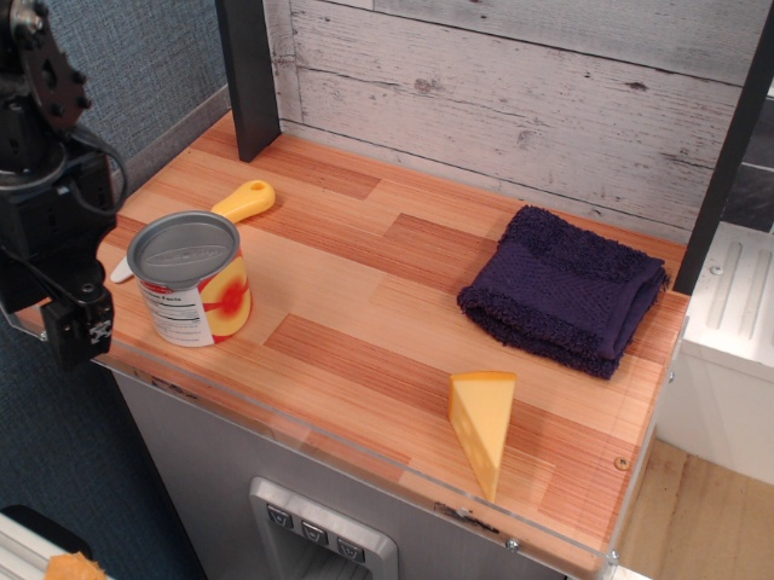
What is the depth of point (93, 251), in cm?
33.4
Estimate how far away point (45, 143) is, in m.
0.303
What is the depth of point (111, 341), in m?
0.362
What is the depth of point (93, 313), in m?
0.324
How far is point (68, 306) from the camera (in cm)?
32.8
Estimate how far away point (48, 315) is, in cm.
32.7
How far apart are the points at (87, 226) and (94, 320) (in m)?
0.045
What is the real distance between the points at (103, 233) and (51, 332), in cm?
5.1
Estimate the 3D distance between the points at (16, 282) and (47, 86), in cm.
13.5
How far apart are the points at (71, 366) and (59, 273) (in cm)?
5.4
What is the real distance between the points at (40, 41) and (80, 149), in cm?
5.6
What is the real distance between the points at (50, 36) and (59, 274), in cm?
10.1
